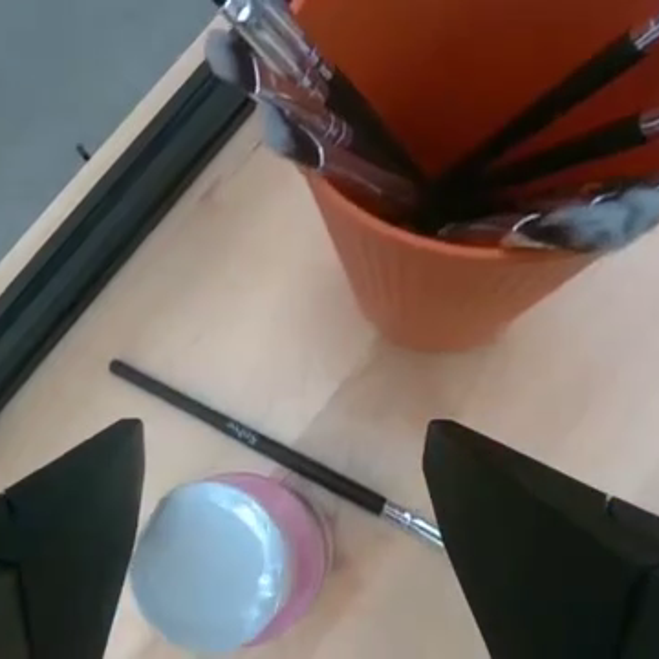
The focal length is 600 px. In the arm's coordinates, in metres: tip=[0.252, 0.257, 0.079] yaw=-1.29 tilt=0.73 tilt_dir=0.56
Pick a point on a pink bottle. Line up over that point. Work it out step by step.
Pink bottle: at (216, 586)
Going straight down, the gripper lands at: (343, 485)
Gap right in the image ≈ -0.012 m
Gap up in the image ≈ -0.025 m
Image right, in the arm's axes = (cos(yaw), sin(yaw)) = (cos(-1.29), sin(-1.29)) = (0.277, -0.961)
Image up, in the arm's axes = (-sin(yaw), cos(yaw)) = (0.961, 0.277)
Move = gap right * image right + gap up * image up = -0.012 * (0.277, -0.961) + (-0.025) * (0.961, 0.277) = (-0.027, 0.005) m
Target = tip + move = (0.252, 0.257) + (-0.027, 0.005) = (0.225, 0.262) m
Length of the move = sqrt((-0.027)^2 + 0.005^2) = 0.027 m
Lined up already (within 0.02 m)? 0.027 >= 0.02, so no
